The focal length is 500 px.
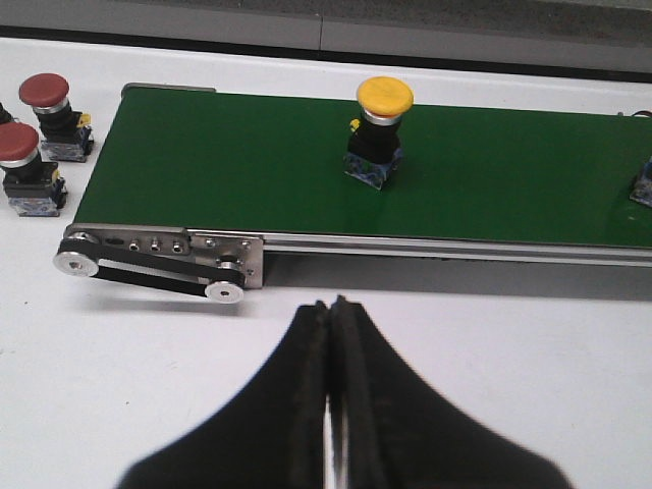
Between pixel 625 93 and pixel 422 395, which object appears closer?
pixel 422 395

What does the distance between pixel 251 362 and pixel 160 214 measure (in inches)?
4.81

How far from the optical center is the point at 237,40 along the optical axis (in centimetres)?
58.4

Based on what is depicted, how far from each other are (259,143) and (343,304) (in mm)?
299

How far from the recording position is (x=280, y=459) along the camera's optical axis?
0.060 metres

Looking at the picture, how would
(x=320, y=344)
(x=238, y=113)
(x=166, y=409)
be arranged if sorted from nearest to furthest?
1. (x=320, y=344)
2. (x=166, y=409)
3. (x=238, y=113)

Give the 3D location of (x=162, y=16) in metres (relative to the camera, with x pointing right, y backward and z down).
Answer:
(-0.183, -0.559, -0.228)

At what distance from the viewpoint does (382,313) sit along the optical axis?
39.2 centimetres

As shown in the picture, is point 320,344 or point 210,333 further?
point 210,333

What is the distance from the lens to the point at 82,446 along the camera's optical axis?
31.5 centimetres

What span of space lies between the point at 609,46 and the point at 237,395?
645 mm

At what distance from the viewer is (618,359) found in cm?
38.1

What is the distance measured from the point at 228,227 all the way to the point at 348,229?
83 millimetres

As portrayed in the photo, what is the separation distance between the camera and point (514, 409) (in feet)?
1.156

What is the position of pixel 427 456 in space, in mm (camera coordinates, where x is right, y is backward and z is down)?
(12, -61, 29)

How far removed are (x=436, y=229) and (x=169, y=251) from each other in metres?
0.188

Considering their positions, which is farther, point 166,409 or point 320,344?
point 166,409

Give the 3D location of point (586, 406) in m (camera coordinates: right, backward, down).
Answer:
(0.184, -0.357, 0.131)

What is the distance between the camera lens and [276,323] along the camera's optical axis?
1.245ft

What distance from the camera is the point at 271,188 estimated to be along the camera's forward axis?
0.369m

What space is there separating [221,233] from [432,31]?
1.208 feet

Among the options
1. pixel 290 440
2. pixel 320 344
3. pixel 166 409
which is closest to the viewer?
pixel 290 440

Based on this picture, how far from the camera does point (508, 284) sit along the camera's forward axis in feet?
1.369
